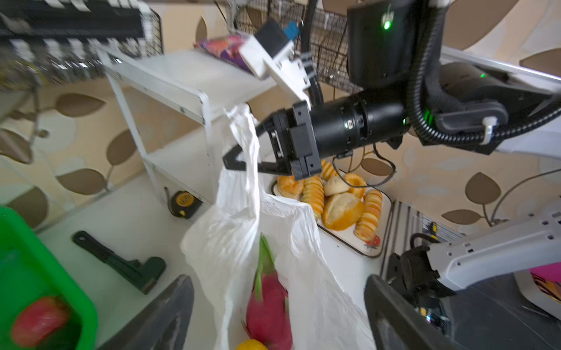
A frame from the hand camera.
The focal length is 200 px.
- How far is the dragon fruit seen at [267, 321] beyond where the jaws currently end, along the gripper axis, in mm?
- 126 millimetres.
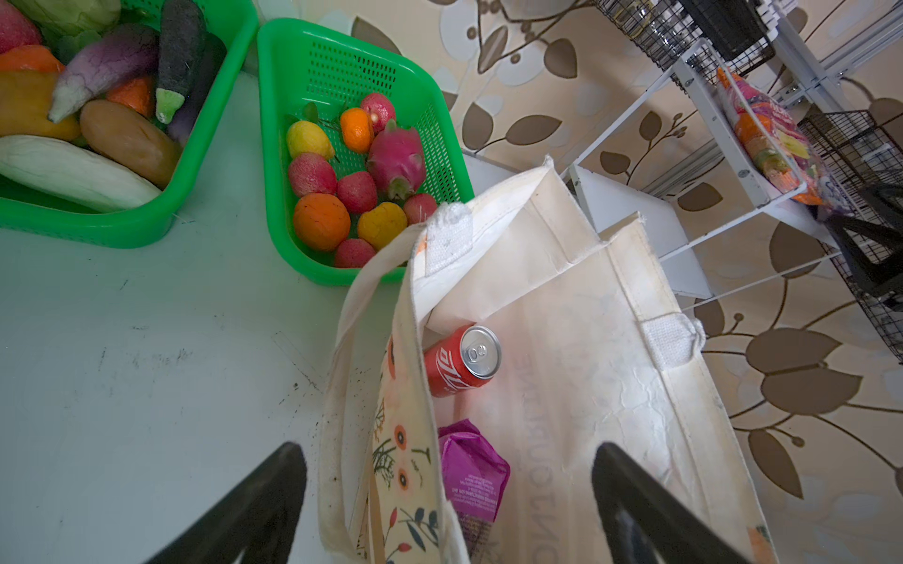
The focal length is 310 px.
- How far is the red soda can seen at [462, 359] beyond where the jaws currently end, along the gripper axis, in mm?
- 196 millimetres.
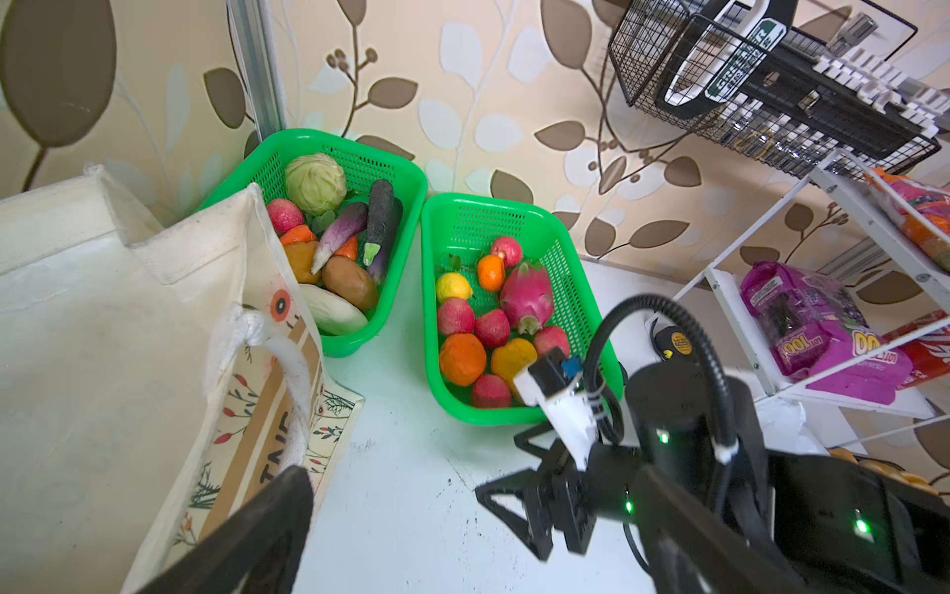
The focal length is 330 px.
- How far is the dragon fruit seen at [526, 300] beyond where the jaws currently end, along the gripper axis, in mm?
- 392 millimetres.
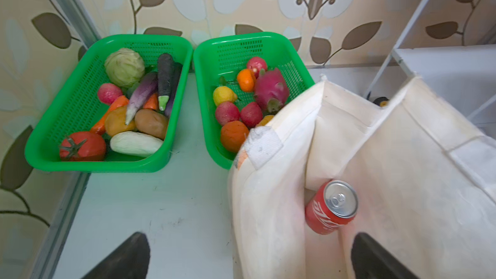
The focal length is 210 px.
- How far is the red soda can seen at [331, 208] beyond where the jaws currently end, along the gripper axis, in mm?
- 165 millimetres.
